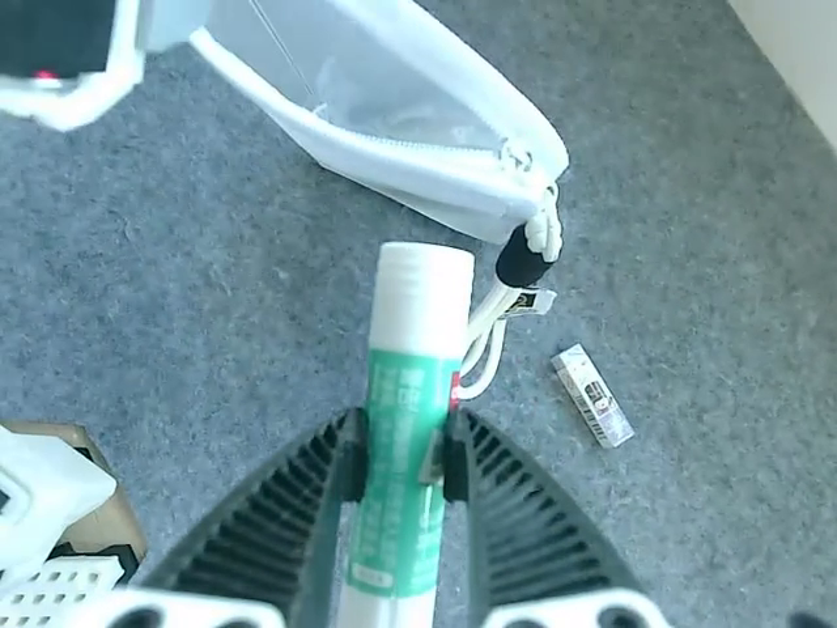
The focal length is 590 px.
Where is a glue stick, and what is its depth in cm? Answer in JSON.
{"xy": [423, 284], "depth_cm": 12.5}
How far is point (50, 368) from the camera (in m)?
0.31
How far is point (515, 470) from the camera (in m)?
0.11
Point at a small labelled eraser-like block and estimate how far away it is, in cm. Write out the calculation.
Pixel: (580, 376)
Edge pixels: (564, 350), (620, 443)
Apparent span = sqrt((620 - 564)^2 + (443 - 350)^2) = 109 px
Real span ≈ 6.0 cm
Distance from the camera = focal length * real span / apparent span = 590 * 6.0 / 109 = 32.5 cm
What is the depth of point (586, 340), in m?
0.36
